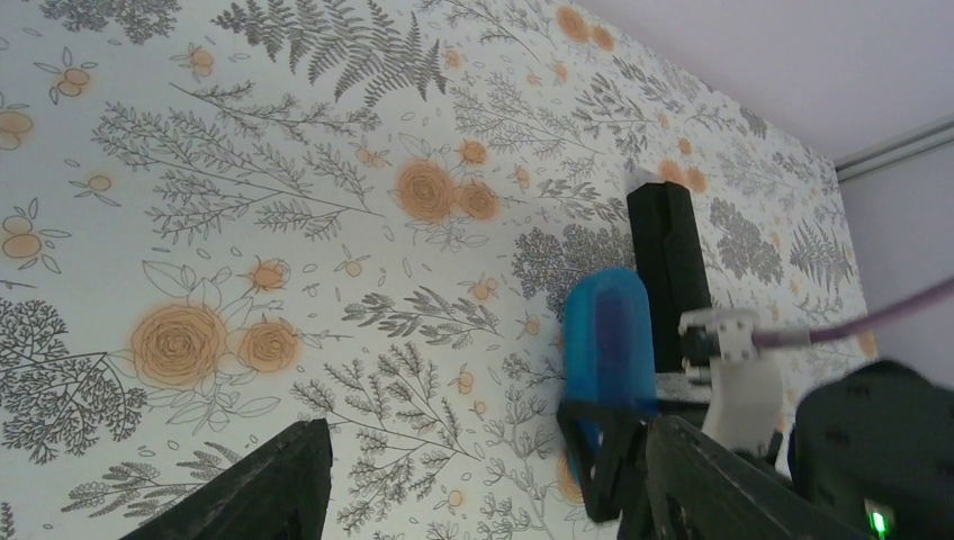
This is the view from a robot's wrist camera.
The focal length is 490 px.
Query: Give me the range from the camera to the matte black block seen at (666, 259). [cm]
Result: 40.1
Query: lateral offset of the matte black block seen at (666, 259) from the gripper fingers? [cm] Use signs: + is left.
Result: -14.9
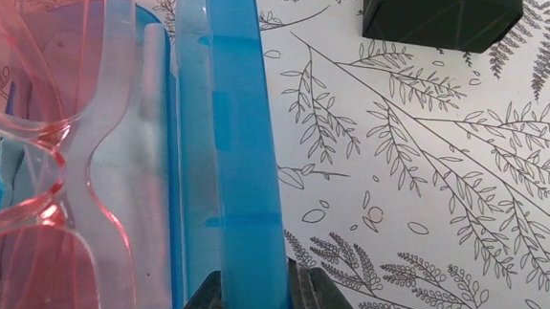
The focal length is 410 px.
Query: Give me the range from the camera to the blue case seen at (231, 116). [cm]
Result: 8.5
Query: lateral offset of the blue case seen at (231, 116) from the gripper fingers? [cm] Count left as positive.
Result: 0.8
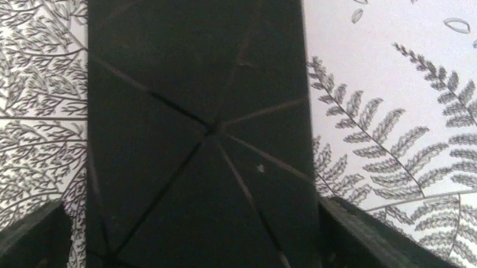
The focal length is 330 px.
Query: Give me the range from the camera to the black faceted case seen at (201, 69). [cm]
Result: 9.2
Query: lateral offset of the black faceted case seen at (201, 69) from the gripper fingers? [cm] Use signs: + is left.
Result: -0.1
